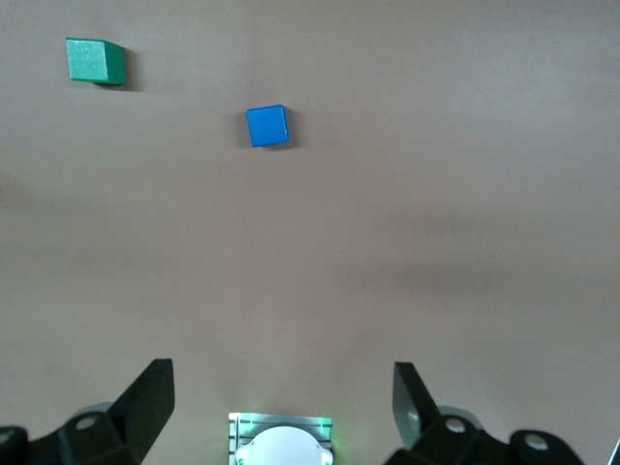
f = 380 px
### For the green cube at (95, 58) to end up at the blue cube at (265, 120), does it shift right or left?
Right.

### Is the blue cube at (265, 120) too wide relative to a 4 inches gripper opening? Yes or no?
No.

